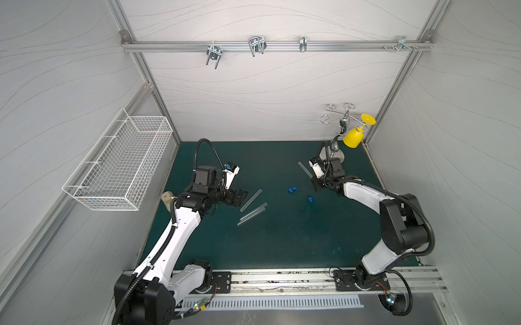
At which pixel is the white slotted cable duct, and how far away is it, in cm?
(212, 303), 70.9 cm
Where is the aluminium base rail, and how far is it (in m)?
(431, 291), 0.737 m
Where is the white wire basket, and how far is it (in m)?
(124, 160), 0.727 m
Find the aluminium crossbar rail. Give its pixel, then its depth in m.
(378, 45), 0.830 m
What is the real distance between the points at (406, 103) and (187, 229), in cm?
106.8
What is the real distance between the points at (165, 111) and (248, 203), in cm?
66.0
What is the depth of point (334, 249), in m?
0.83
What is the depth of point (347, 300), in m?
0.72
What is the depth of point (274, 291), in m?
0.74
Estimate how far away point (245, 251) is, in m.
0.83
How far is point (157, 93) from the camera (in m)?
0.98
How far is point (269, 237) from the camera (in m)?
0.87
